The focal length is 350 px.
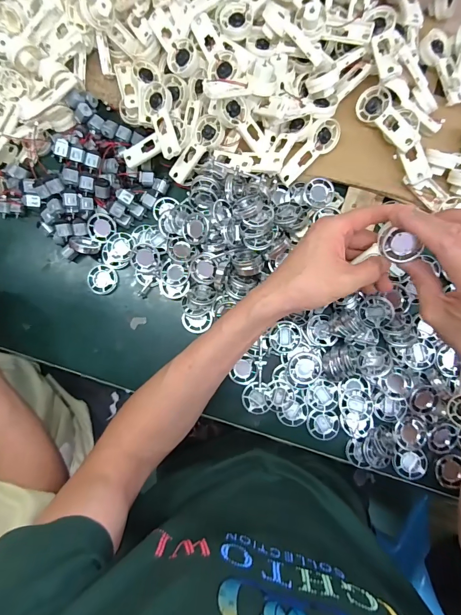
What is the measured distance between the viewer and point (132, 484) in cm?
36.5

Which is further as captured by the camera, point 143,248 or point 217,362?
point 143,248

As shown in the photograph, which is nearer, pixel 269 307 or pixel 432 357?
pixel 269 307

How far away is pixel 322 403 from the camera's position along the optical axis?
1.438 feet

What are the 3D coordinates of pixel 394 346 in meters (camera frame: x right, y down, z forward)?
(0.206, 0.050, 0.445)

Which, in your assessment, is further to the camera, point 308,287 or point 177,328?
point 177,328

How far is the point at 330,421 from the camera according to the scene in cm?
44.5

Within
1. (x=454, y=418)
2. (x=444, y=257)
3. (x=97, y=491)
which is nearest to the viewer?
(x=444, y=257)

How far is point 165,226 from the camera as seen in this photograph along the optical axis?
461mm

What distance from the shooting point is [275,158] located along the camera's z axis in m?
0.43

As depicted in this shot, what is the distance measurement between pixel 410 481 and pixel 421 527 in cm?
43.7

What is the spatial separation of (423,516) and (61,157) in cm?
93.9

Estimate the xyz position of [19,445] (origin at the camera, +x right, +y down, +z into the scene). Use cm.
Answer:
(-24.1, 15.7, 39.0)

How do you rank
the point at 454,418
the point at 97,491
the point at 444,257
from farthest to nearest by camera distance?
the point at 454,418, the point at 97,491, the point at 444,257

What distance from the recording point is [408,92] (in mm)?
439

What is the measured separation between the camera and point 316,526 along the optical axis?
0.39m

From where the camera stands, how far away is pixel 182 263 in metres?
0.46

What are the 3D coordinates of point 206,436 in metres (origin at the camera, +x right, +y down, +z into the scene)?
(-0.040, 0.210, 0.565)

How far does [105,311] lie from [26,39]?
14.55 inches

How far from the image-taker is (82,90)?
477mm

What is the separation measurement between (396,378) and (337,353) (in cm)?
8.1

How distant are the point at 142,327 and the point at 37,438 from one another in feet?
0.59

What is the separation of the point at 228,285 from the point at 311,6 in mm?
339
